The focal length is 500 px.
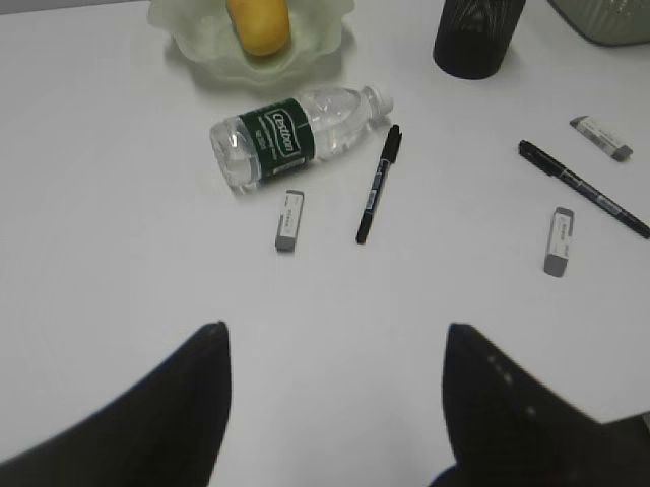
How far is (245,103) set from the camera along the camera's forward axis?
0.519 meters

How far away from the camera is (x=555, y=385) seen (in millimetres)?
367

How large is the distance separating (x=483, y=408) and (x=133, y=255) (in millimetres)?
372

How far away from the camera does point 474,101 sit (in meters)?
0.531

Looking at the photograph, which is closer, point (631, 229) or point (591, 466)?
point (591, 466)

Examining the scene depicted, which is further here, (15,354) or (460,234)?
(460,234)

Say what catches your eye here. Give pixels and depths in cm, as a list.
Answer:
- bottle (300,137): 43.3 cm

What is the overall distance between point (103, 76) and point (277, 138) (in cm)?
23.9

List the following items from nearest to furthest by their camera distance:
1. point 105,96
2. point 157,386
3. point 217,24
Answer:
point 157,386 < point 105,96 < point 217,24

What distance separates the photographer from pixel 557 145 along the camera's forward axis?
0.499 m

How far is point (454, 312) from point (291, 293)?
129 millimetres

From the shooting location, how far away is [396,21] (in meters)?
0.606

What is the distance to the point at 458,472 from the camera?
1.091 ft

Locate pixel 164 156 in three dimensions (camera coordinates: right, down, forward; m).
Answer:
(-0.153, -0.065, 0.475)

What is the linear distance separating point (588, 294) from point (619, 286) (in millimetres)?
29

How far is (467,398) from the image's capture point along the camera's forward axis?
0.332 feet

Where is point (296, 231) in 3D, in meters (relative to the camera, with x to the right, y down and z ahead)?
(-0.025, 0.006, 0.423)

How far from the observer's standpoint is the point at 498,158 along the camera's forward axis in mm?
487
